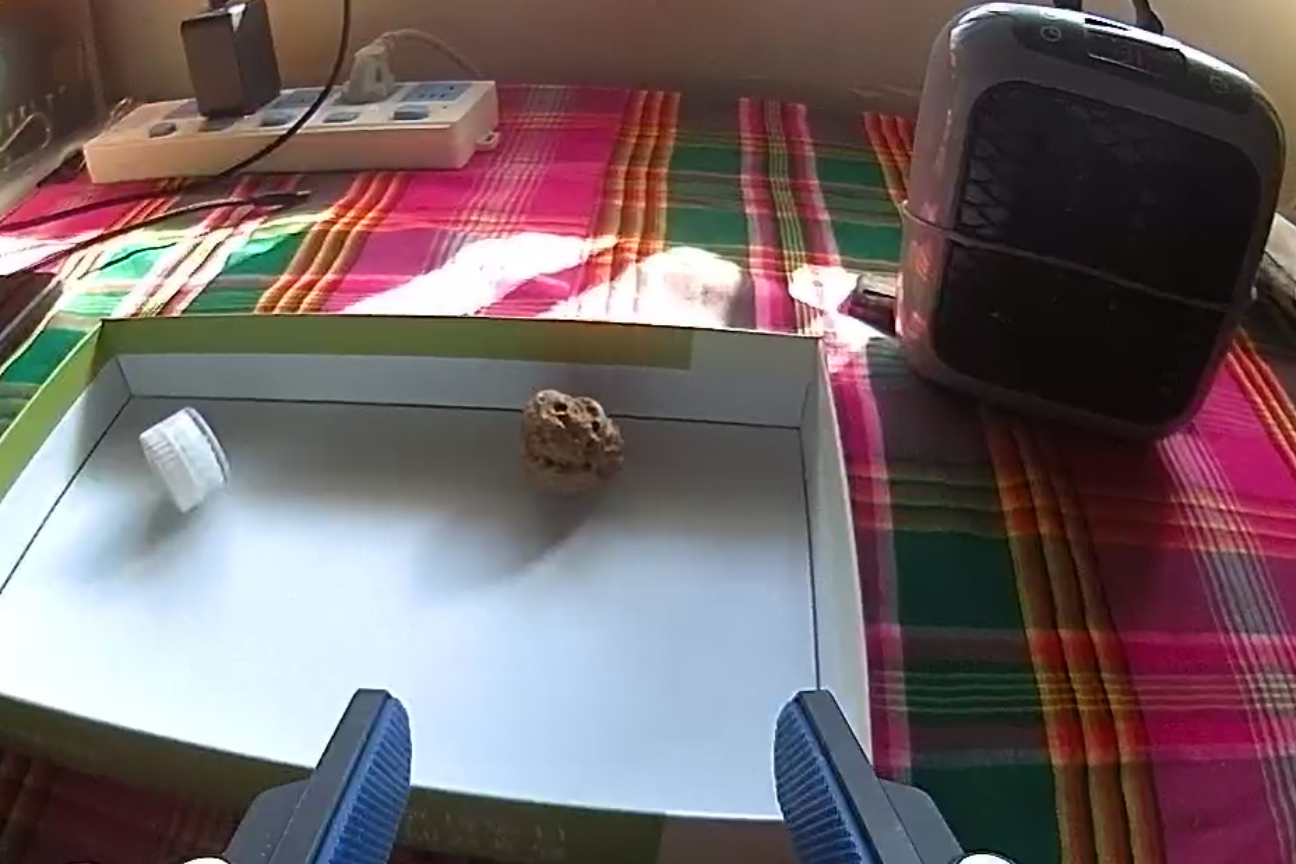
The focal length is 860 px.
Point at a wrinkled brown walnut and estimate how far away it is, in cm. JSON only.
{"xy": [574, 438], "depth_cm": 22.5}
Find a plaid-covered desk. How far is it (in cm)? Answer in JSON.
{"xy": [1221, 676], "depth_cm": 19.0}
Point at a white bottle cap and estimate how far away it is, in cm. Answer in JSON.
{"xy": [183, 459], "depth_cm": 22.8}
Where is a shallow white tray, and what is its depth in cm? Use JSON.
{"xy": [837, 564], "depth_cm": 19.2}
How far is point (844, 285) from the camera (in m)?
0.329
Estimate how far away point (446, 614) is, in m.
0.216
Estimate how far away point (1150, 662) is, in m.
0.196
